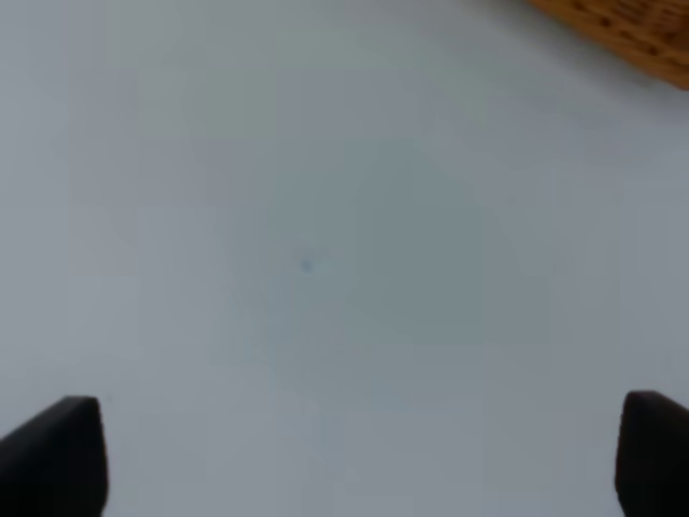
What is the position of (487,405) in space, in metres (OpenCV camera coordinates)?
(0.082, 0.081, 0.374)

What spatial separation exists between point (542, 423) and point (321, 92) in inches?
9.04

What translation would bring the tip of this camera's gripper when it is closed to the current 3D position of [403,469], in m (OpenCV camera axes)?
(0.029, 0.086, 0.252)

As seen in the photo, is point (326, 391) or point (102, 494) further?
point (326, 391)

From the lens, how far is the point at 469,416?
0.37 metres

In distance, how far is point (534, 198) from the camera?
0.38m

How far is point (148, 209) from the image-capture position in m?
0.37

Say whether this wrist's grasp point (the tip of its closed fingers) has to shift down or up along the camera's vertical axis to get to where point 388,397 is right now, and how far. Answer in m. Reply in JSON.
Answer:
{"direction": "down", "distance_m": 0.046}

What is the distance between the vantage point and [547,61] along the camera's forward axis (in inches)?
15.01

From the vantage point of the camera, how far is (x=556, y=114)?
0.38 metres

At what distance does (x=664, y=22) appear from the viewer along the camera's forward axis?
34.4cm

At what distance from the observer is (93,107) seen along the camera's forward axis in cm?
37.4

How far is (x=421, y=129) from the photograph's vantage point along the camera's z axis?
0.38 m

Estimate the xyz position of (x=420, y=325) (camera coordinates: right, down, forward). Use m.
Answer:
(0.044, 0.036, 0.375)

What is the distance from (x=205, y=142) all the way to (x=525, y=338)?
8.54 inches

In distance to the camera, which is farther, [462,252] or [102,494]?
[462,252]

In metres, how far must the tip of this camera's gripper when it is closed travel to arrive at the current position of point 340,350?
0.25

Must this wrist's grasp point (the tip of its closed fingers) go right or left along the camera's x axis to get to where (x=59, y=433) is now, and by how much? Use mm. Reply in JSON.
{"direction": "left", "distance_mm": 48}

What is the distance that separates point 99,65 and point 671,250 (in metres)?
0.35

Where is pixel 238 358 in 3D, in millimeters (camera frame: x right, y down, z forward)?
(-60, 54, 372)

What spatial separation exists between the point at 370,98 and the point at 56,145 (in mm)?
181

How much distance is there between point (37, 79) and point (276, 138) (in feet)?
0.46

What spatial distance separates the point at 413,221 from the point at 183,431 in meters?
0.18

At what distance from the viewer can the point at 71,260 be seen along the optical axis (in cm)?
37.1
